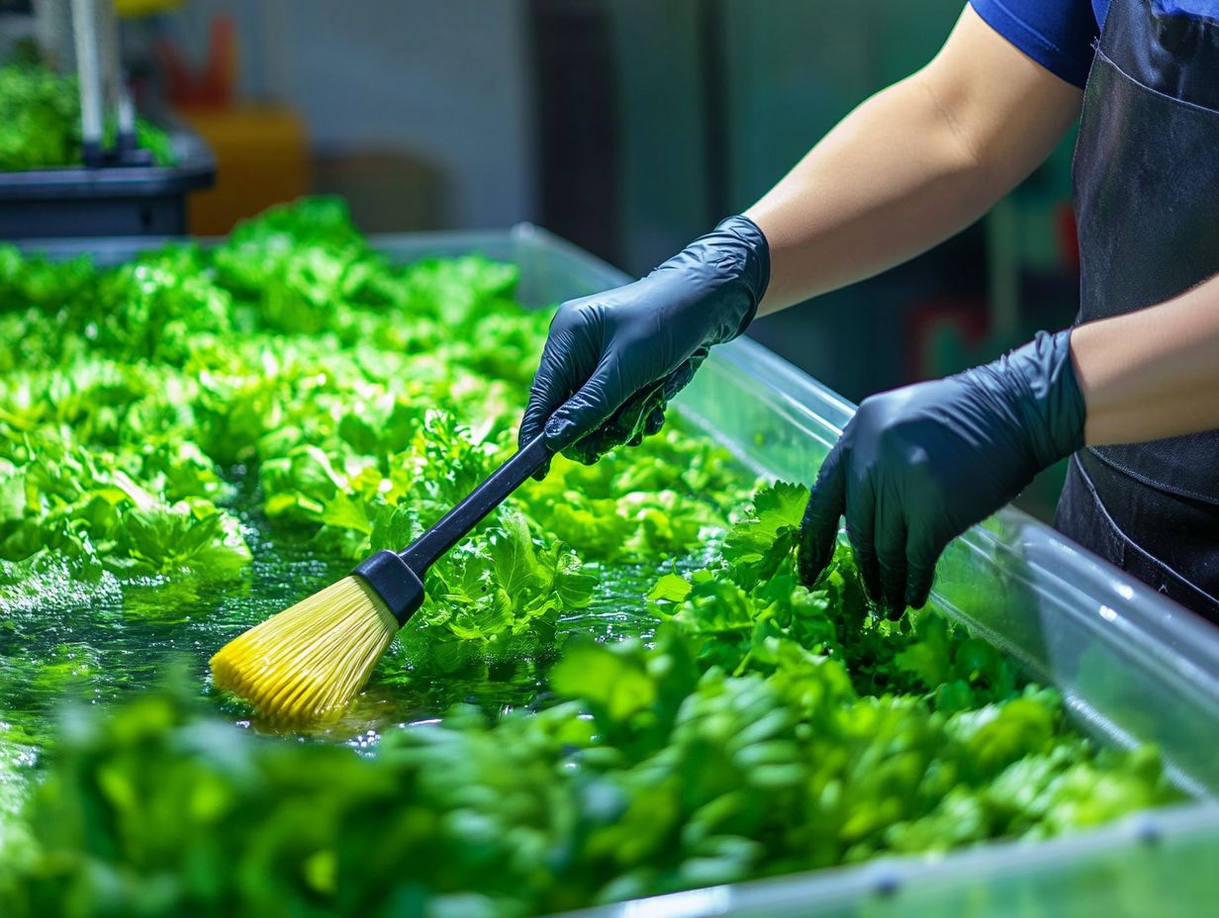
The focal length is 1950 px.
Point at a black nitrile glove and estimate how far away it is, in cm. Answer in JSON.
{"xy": [939, 466], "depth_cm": 103.4}
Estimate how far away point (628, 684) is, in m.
0.900
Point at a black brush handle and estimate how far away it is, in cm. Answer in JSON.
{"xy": [445, 534], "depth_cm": 113.8}
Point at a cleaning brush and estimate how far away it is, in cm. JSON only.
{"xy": [352, 614], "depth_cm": 111.1}
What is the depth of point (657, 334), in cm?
124.2
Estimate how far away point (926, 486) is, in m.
1.030
